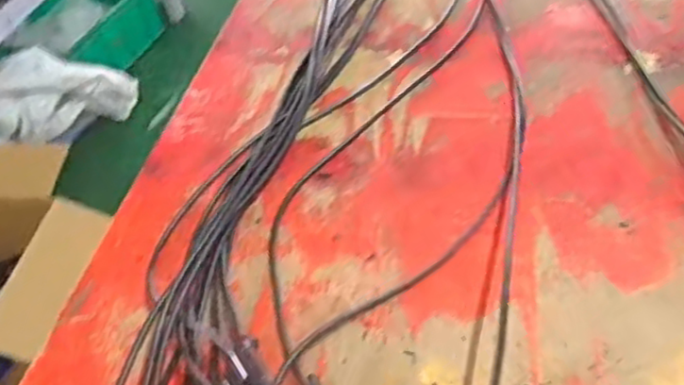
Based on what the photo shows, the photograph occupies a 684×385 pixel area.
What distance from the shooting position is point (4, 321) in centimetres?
146.4

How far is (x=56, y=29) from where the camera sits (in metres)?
2.401

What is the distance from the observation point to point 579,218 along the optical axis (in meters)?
0.927

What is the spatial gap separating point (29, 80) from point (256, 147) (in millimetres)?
1423

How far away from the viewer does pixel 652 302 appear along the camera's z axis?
825mm

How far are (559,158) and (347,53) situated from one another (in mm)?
477

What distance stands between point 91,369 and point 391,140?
1.750 feet

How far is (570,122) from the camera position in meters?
1.094

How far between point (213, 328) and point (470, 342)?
0.314 m

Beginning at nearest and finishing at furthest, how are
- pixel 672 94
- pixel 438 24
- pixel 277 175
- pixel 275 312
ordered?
pixel 275 312 < pixel 277 175 < pixel 672 94 < pixel 438 24

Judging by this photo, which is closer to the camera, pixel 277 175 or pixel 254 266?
pixel 254 266

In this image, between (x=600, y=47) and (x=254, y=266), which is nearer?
(x=254, y=266)

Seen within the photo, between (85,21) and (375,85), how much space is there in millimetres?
1652

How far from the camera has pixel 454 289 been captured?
88.2cm

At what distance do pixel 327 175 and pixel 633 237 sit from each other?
0.456 m

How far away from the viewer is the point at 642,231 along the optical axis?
90.0 cm

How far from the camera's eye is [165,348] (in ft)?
2.757

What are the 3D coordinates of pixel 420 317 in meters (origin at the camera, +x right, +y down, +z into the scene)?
(0.104, 0.160, 0.865)

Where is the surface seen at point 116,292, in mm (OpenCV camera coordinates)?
(-296, 133, 948)

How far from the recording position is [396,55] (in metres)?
1.238

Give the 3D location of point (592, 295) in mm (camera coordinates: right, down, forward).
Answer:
(328, 135, 848)

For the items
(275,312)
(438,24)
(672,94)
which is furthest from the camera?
(438,24)
